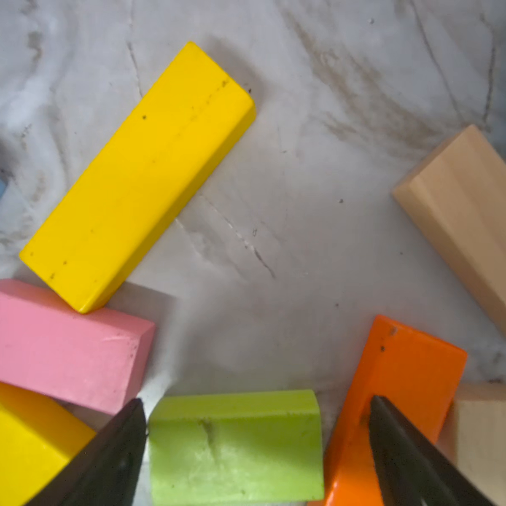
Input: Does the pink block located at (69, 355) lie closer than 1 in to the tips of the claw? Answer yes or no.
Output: no
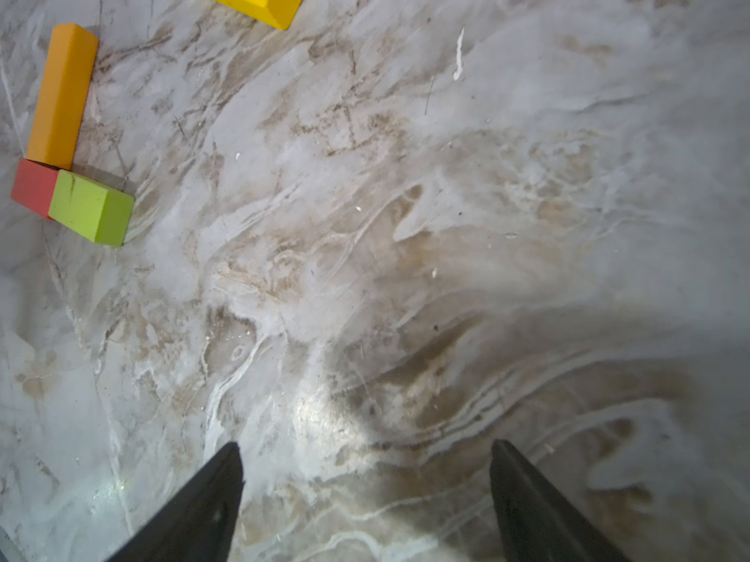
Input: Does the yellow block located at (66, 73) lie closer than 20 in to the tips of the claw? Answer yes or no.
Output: yes
